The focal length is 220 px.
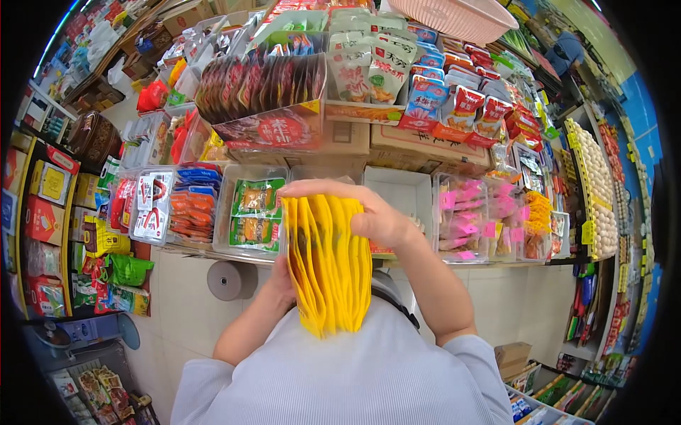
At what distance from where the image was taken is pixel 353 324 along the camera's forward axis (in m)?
0.254

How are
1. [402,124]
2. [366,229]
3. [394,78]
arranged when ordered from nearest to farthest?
1. [366,229]
2. [394,78]
3. [402,124]

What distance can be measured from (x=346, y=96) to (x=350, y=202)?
0.233 meters

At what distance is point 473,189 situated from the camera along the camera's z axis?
437 millimetres

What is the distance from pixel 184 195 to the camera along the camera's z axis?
40.2 cm

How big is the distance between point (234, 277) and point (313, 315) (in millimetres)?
1036

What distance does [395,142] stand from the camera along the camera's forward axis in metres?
0.388

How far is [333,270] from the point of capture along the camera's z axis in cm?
23.4

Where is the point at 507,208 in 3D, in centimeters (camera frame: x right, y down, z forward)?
(47.2, -1.8, 46.3)

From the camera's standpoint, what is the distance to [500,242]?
0.493 metres

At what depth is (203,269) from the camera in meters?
1.082

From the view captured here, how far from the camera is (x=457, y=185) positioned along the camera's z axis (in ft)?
1.478

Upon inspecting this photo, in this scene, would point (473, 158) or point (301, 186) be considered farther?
point (473, 158)

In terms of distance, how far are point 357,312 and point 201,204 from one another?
379 mm

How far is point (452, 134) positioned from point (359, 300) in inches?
13.75

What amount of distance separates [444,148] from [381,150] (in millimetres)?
132

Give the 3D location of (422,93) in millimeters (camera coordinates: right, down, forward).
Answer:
(151, -211, 316)

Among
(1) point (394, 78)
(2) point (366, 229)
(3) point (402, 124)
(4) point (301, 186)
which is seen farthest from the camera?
(3) point (402, 124)

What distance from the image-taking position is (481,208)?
46.4 centimetres

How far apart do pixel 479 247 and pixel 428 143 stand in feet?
0.957

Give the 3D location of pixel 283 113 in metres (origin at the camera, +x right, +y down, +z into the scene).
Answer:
(-0.072, -0.139, 0.272)

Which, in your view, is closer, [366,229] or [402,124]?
[366,229]

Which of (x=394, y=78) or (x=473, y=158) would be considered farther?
(x=473, y=158)
